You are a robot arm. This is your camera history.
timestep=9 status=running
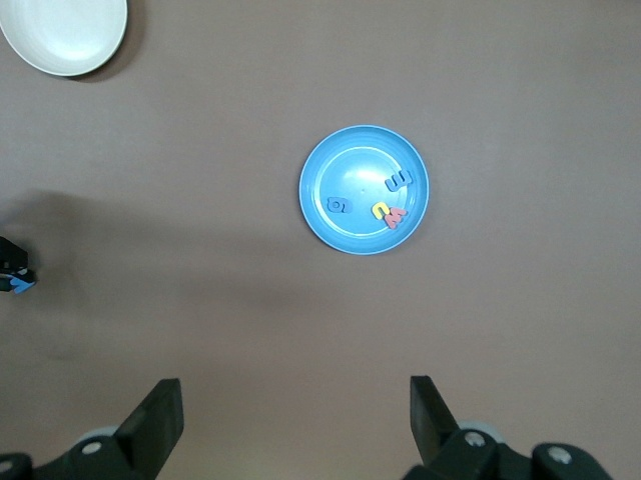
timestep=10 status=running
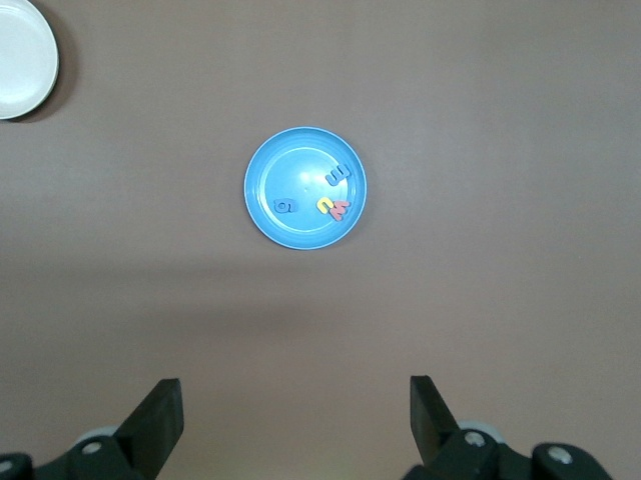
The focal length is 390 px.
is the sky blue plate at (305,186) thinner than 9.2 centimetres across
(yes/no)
No
